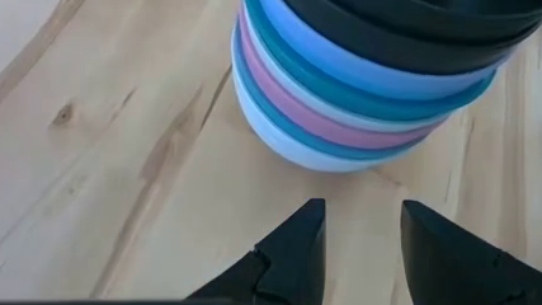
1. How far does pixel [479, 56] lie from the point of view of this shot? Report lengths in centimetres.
18.2 cm
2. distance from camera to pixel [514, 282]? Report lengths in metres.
0.059 m
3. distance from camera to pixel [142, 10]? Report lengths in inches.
14.1 in
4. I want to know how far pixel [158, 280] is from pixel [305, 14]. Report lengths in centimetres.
19.3 cm
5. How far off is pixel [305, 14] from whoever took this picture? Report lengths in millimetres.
192 mm
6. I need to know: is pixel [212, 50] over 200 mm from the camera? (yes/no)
yes
